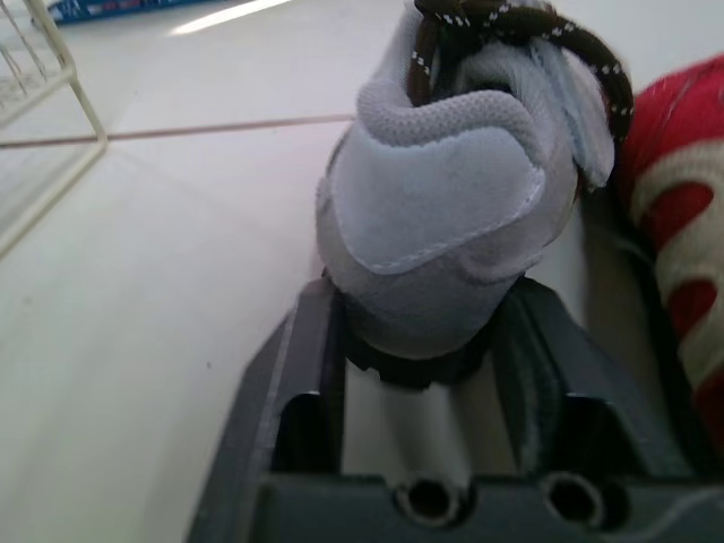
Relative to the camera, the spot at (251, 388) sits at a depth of 0.068 metres.
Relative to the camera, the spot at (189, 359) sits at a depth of 0.109 metres.
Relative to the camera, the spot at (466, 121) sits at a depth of 0.064 metres.
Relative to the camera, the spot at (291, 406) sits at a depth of 0.065 metres.
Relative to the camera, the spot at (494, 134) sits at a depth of 0.065 metres.
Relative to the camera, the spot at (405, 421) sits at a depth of 0.090 metres.
